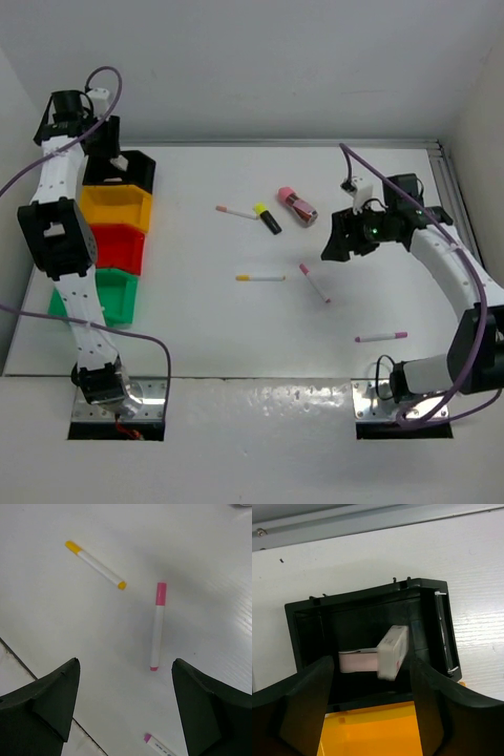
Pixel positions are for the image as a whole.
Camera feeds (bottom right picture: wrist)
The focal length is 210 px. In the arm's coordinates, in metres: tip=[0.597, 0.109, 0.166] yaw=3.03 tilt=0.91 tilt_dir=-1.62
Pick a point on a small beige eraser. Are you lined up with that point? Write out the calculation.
Small beige eraser: pixel (393, 651)
Going straight down, the gripper lands at: (378, 654)
Gap right in the image ≈ 0.016 m
Gap up in the image ≈ 0.004 m
Image right, in the arm's axes = (cos(yaw), sin(yaw)) = (cos(3.03), sin(3.03)) = (-0.994, 0.111)
Image up, in the arm's axes = (-sin(yaw), cos(yaw)) = (-0.111, -0.994)
Move = gap right × image right + gap up × image up = 0.016 × (-0.994, 0.111) + 0.004 × (-0.111, -0.994) = (-0.016, -0.002) m
Target = tip + move = (0.597, 0.109) + (-0.016, -0.002) = (0.581, 0.107) m
Length of the move = √((-0.016)² + (-0.002)²) = 0.016 m
Lined up (within 0.02 m)? 0.016 < 0.02, so yes
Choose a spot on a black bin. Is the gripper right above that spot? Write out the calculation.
Black bin: pixel (306, 631)
Going straight down, the gripper lands at: (378, 654)
Gap right in the image ≈ -0.080 m
Gap up in the image ≈ 0.026 m
Image right, in the arm's axes = (cos(yaw), sin(yaw)) = (cos(3.03), sin(3.03)) = (-0.994, 0.111)
Image up, in the arm's axes = (-sin(yaw), cos(yaw)) = (-0.111, -0.994)
Move = gap right × image right + gap up × image up = -0.080 × (-0.994, 0.111) + 0.026 × (-0.111, -0.994) = (0.077, -0.035) m
Target = tip + move = (0.597, 0.109) + (0.077, -0.035) = (0.674, 0.074) m
Length of the move = √(0.077² + (-0.035)²) = 0.085 m
Lined up (within 0.02 m)? 0.085 ≥ 0.02, so no
